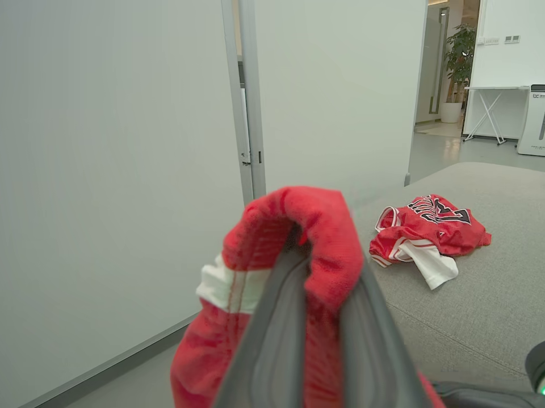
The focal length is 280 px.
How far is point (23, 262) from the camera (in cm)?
49.1
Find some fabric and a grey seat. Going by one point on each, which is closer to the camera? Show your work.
Fabric: at (428, 230), depth: about 47.1 cm
Grey seat: at (519, 299), depth: about 42.5 cm
Comparison: 42.5 < 47.1
Answer: grey seat
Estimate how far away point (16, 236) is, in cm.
47.6
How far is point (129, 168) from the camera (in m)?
0.587
